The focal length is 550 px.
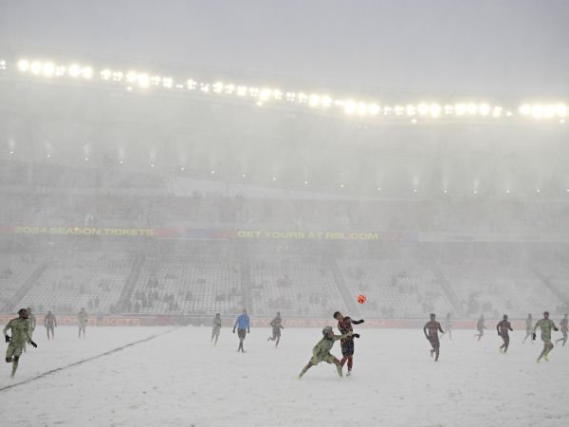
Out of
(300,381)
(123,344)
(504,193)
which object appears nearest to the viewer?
(300,381)

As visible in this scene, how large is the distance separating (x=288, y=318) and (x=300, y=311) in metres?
2.41

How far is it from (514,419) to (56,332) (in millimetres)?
26116

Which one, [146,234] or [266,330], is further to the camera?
[146,234]

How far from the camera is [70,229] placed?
149ft

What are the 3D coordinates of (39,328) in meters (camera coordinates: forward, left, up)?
(32.53, 13.92, -6.56)

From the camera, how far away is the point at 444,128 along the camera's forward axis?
50659 mm

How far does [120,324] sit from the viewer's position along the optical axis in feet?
120

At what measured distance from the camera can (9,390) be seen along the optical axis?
38.2 ft

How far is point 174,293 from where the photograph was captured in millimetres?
41280

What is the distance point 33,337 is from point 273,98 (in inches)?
1183

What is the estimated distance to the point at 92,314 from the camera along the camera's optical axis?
3690cm

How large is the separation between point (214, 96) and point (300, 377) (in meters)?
38.1

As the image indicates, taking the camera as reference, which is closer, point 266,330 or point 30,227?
point 266,330

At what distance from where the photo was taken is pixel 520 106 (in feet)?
162

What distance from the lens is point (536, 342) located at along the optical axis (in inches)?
1070

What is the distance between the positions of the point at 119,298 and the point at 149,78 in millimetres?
18976

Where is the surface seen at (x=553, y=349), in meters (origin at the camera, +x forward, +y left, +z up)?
(22.17, -11.06, -5.60)

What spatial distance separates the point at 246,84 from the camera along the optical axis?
1924 inches

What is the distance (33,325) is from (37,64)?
29.9 meters

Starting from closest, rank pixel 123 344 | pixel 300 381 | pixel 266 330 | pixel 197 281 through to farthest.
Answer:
pixel 300 381 < pixel 123 344 < pixel 266 330 < pixel 197 281

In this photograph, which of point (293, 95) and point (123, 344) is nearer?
point (123, 344)

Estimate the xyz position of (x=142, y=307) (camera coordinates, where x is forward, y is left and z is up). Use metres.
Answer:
(38.92, 9.74, -6.51)
